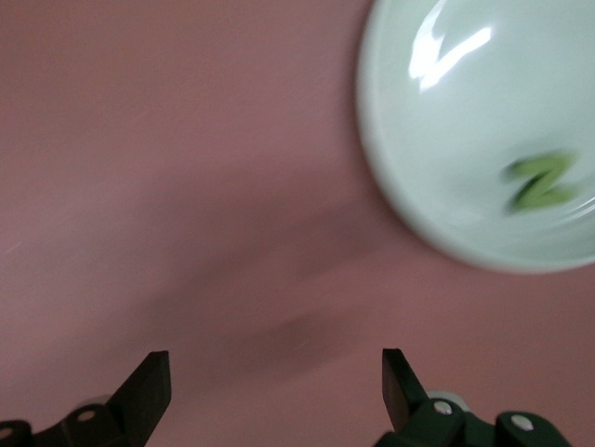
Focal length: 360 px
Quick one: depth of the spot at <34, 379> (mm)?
243 mm.

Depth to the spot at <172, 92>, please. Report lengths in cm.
Estimated at 20 cm.

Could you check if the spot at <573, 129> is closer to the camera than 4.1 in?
no

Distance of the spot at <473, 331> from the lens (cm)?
The spot at <473, 331> sits about 23 cm away.

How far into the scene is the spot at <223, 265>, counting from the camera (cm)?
The camera is 22 cm from the spot at <223, 265>.

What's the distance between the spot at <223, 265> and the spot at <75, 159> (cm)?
Close to 11 cm.

